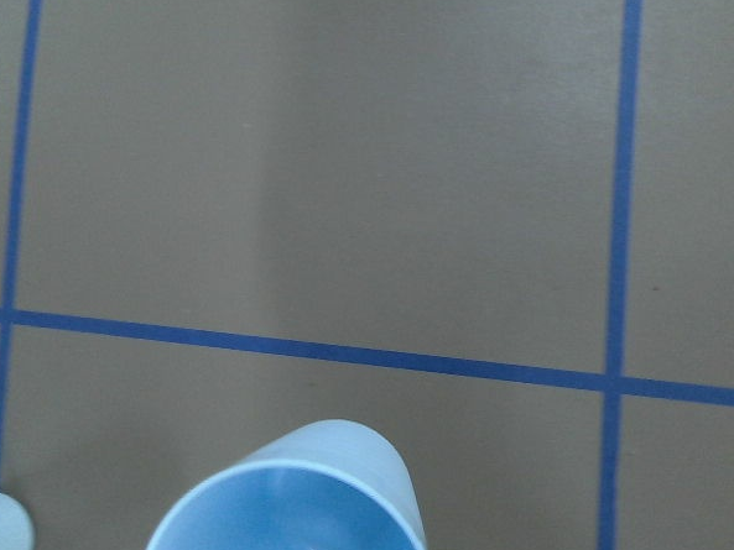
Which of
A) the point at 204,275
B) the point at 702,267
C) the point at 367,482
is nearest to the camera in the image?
the point at 367,482

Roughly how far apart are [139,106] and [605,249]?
0.965 ft

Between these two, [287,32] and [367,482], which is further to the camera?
[287,32]

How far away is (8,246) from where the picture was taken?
37.0 cm

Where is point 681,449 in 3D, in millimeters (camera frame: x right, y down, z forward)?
(166, 92, 298)

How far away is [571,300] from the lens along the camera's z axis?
312 mm

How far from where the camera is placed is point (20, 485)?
1.175 feet

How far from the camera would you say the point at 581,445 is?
30.6 cm

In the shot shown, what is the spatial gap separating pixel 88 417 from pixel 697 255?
366 millimetres

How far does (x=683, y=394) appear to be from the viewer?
0.299m

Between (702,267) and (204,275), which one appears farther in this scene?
(204,275)

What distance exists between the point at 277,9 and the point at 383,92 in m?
0.086

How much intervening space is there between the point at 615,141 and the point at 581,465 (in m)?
0.179

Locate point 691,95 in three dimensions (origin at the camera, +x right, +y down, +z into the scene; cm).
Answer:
(17.8, -9.8, 30.9)

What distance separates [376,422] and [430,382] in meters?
0.038

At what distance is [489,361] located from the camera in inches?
12.47

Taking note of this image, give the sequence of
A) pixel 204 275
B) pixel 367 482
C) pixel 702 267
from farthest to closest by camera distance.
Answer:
1. pixel 204 275
2. pixel 702 267
3. pixel 367 482

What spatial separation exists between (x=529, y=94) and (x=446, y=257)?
10.4 cm

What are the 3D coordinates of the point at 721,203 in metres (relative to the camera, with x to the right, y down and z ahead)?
(0.190, -0.039, 0.303)

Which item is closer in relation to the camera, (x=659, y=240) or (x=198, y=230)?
(x=659, y=240)

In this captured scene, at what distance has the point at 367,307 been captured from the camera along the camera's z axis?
0.330 m

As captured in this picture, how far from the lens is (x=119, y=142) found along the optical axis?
36.3cm

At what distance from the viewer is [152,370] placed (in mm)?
349
